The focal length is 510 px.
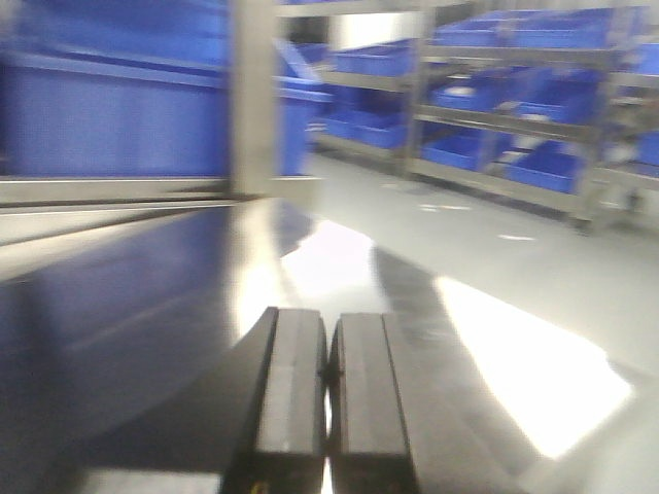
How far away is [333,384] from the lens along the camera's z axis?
0.095 m

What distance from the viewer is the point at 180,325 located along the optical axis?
16.11 inches

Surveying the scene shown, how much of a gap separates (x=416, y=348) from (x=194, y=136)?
1.648 feet

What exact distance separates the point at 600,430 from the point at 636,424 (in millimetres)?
56

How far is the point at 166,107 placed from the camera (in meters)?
0.729

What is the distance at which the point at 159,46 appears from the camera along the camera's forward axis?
858 millimetres

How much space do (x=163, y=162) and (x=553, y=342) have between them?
0.567m

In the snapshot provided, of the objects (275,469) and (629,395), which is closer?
(275,469)

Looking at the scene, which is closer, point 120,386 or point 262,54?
point 120,386

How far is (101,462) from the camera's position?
6.0cm

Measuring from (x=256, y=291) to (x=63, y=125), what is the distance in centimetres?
38.4

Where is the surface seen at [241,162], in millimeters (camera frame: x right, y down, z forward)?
(-115, -94, 764)

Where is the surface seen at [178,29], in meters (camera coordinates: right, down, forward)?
(-0.238, -0.332, 0.871)

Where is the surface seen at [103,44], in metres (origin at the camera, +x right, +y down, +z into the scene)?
(-0.342, -0.287, 0.817)

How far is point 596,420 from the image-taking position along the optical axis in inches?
13.34

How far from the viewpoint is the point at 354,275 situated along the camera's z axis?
53.3cm

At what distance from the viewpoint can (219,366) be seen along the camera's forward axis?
0.303 feet

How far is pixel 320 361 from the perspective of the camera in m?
0.098

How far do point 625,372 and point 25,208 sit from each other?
0.668 meters

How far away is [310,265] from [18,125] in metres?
0.419

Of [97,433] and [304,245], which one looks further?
[304,245]

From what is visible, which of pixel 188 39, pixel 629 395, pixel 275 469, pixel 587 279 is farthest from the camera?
pixel 587 279

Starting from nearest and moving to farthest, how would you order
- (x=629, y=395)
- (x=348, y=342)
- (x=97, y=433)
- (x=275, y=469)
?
(x=275, y=469) → (x=348, y=342) → (x=97, y=433) → (x=629, y=395)
